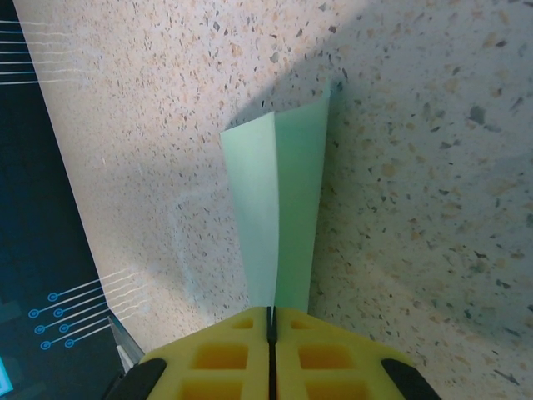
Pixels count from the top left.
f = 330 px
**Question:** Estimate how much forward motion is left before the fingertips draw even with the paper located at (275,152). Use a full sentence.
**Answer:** Along where the gripper points, the separation between its tips and the paper located at (275,152) is 0.05 m.

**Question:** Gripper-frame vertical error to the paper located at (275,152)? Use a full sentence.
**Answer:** The gripper's vertical error to the paper located at (275,152), expressed in its own frame, is 0.04 m up.

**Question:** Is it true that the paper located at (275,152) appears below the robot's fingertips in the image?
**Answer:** No.

